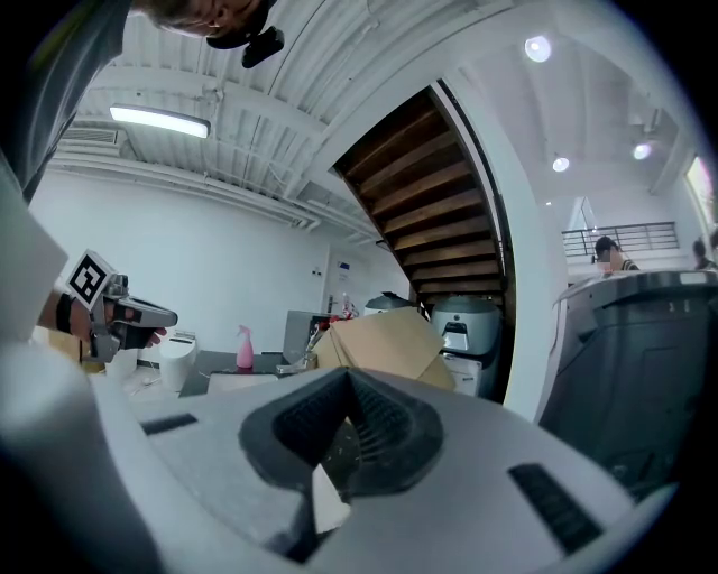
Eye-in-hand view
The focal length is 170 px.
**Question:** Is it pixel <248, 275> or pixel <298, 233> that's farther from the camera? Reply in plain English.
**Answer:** Pixel <298, 233>, it's more distant.

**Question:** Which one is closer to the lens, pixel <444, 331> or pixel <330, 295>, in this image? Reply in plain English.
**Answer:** Pixel <444, 331> is closer.

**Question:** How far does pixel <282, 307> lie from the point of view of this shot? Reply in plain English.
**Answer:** Close to 260 cm.

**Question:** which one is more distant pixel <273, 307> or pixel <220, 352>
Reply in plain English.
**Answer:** pixel <273, 307>

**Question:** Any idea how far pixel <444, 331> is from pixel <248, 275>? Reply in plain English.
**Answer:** Around 256 cm.

